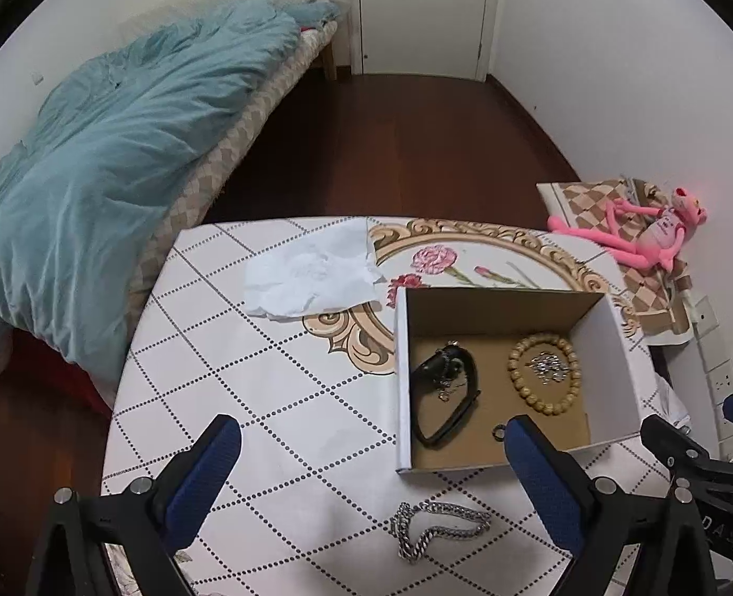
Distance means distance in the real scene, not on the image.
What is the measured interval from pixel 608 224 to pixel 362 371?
818mm

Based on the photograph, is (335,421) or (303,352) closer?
(335,421)

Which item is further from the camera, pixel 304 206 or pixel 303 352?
pixel 304 206

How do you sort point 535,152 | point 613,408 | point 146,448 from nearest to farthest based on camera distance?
point 613,408 → point 146,448 → point 535,152

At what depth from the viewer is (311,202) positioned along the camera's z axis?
105.6 cm

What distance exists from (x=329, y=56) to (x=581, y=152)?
1597 mm

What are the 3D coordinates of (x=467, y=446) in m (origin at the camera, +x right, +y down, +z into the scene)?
(0.078, 0.114, 0.222)

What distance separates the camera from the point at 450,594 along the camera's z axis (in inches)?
6.15

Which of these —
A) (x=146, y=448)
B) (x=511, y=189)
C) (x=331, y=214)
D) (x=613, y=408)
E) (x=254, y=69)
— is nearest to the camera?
(x=613, y=408)

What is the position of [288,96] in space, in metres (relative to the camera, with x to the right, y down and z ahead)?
(-0.475, -1.241, 1.660)

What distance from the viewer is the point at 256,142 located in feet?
4.347

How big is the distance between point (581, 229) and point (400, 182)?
0.658 meters

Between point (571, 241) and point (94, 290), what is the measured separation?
1.788 ft

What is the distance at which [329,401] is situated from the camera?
24.8cm

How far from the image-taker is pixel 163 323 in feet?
0.958

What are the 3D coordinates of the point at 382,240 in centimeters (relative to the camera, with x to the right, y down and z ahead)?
(1.6, -6.1, 34.2)

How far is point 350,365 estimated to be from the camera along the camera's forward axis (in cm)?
26.6

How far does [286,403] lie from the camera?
0.814 feet

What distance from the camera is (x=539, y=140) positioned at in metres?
1.314

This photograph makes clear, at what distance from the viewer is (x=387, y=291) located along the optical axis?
0.305m

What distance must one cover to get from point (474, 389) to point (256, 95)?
0.763 meters

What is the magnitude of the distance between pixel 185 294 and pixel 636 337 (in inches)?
19.79

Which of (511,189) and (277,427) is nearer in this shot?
(277,427)
